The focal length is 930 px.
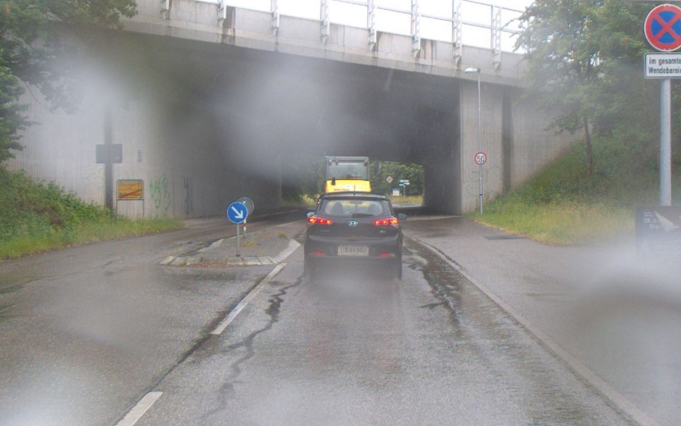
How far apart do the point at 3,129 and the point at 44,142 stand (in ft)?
48.2

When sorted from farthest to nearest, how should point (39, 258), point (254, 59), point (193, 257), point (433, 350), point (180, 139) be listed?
1. point (180, 139)
2. point (254, 59)
3. point (39, 258)
4. point (193, 257)
5. point (433, 350)

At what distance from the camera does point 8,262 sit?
2037 cm

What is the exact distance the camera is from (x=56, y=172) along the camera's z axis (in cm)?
3685

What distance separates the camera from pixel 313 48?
41839 mm

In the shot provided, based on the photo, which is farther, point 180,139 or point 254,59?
point 180,139

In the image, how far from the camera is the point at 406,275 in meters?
15.6

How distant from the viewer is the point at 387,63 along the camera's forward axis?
43.9 meters

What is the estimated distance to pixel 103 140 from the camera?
37.7 metres

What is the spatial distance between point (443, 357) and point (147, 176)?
3274cm

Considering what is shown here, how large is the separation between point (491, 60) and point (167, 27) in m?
17.1

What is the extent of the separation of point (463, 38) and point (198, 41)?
13.7 metres

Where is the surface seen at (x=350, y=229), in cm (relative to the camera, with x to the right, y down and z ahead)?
(16, 26, 1555)

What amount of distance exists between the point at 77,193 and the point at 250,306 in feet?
65.9

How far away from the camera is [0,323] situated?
35.1ft

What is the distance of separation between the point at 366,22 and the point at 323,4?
2429mm

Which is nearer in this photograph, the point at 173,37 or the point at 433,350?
the point at 433,350

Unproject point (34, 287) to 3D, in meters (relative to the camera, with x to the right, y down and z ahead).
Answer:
(-4.75, 1.11, 14.70)

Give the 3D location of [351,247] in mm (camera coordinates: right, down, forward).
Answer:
(194, 548, 15538)

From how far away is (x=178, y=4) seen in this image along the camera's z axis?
3856cm

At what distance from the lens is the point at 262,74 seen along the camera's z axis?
44.7 metres

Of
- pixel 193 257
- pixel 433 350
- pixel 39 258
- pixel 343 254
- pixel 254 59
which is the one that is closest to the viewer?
pixel 433 350
